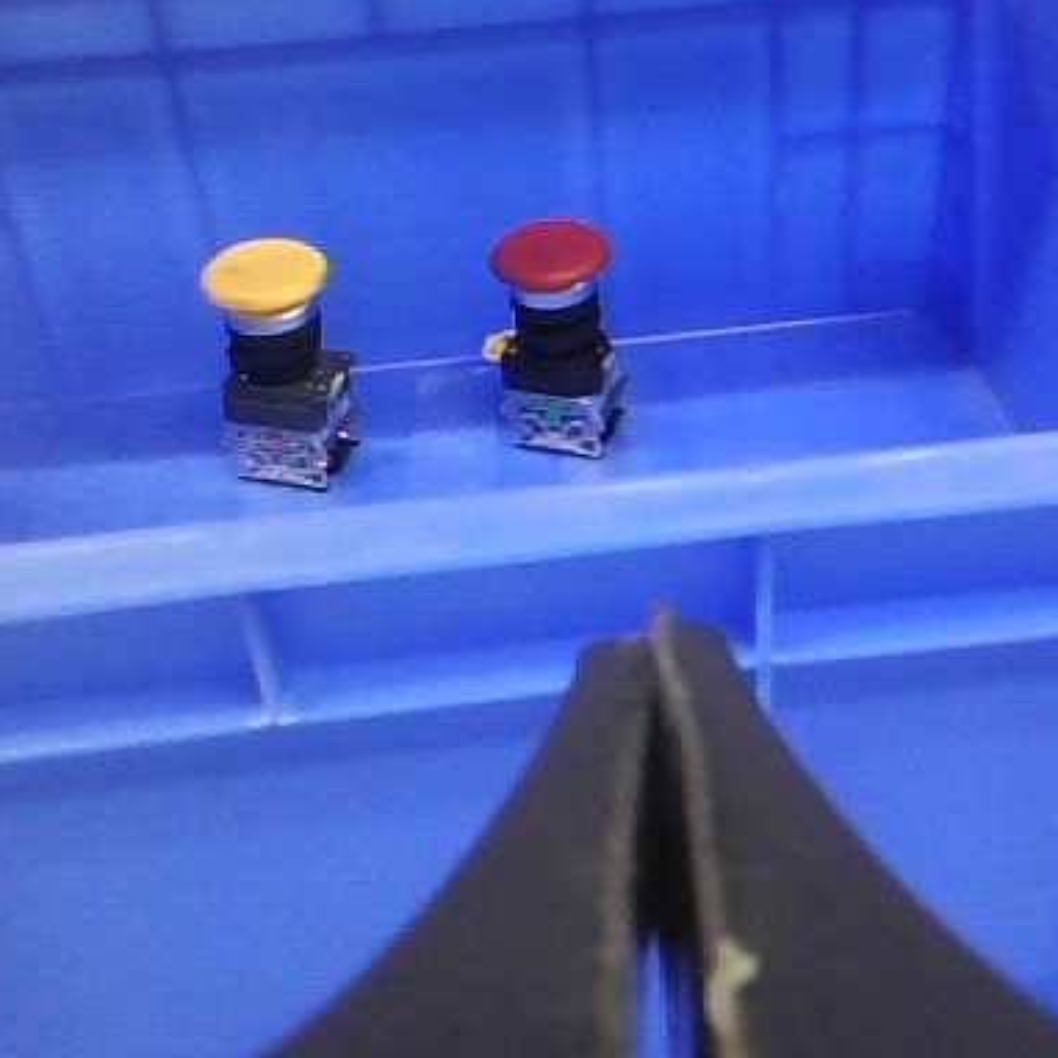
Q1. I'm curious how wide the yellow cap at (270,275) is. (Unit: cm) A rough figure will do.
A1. 4

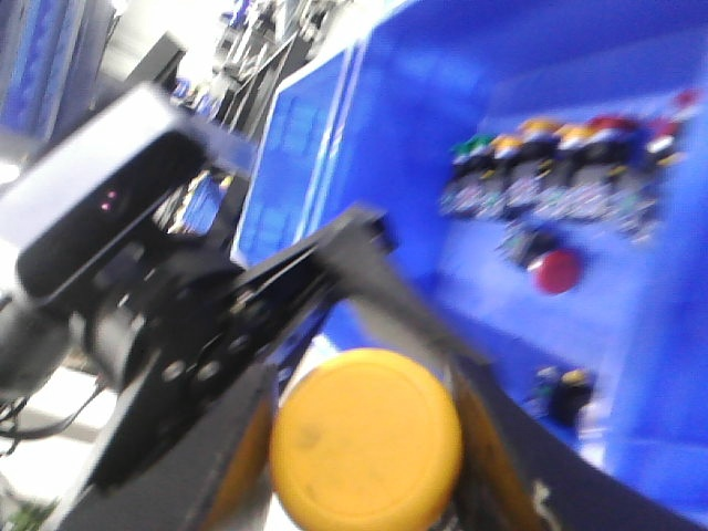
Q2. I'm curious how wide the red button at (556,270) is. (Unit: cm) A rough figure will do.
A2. 3

